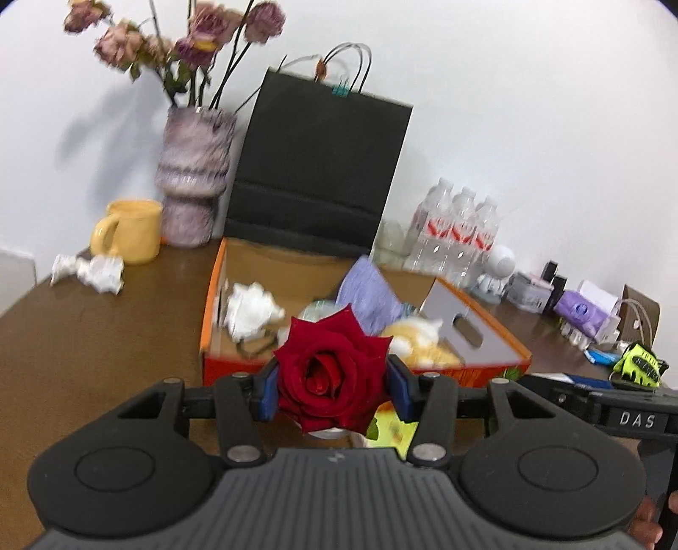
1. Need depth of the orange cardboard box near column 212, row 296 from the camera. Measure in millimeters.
252
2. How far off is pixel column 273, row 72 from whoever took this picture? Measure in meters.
0.419
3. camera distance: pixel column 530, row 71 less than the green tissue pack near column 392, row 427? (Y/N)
N.
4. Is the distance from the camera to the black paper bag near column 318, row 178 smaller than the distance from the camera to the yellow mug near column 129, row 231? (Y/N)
N.
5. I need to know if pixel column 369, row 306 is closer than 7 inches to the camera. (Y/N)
N.
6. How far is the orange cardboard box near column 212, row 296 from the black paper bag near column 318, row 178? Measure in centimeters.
31.4
